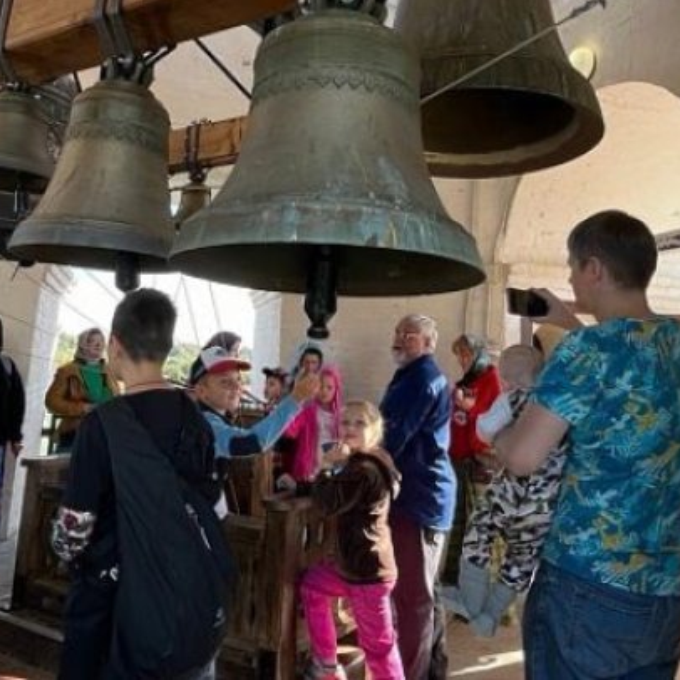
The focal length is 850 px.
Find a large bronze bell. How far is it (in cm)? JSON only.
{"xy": [330, 175], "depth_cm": 205.3}
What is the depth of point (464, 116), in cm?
330.3
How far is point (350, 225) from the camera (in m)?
1.947
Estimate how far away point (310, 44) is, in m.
2.200
